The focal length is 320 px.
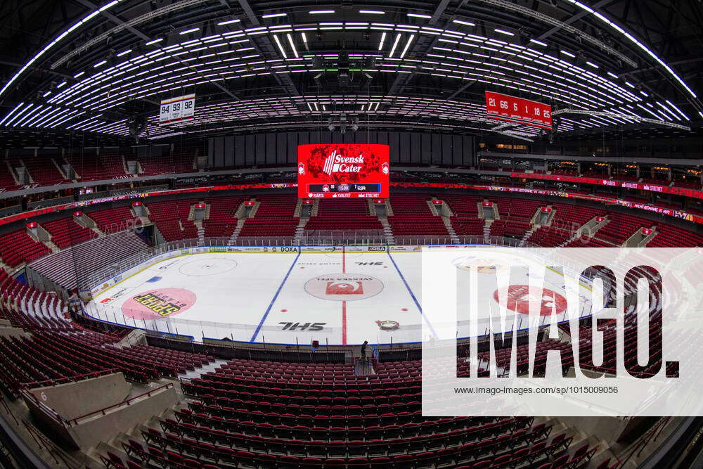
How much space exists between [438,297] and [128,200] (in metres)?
35.8

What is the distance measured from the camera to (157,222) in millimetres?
34781

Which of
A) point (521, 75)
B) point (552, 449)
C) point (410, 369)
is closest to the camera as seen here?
point (552, 449)

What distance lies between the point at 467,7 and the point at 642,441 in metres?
12.5

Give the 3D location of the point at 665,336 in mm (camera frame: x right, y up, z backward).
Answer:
(10481, -3404, -10570)

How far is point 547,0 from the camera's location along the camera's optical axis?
9.88 m

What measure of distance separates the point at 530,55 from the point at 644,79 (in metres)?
6.18

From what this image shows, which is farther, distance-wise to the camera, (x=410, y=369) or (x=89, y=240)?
(x=89, y=240)

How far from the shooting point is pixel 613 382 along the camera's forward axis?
7578mm

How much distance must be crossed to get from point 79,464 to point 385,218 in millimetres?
34368

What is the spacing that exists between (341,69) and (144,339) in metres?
15.5

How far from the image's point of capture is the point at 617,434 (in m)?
5.93

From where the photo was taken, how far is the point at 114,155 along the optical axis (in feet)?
126

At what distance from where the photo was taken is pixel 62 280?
21531mm

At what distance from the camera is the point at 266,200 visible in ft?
137

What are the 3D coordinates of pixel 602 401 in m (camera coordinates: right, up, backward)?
(5.47, -3.65, -6.91)

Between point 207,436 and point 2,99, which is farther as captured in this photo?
point 2,99

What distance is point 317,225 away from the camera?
119ft

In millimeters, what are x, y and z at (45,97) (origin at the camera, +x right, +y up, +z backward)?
(-16109, 7213, -16656)

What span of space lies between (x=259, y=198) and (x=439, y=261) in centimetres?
2540

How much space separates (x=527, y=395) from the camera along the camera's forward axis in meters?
8.09

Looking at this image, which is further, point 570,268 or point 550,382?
point 570,268

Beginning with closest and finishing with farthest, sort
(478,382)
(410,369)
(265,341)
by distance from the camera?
1. (478,382)
2. (410,369)
3. (265,341)
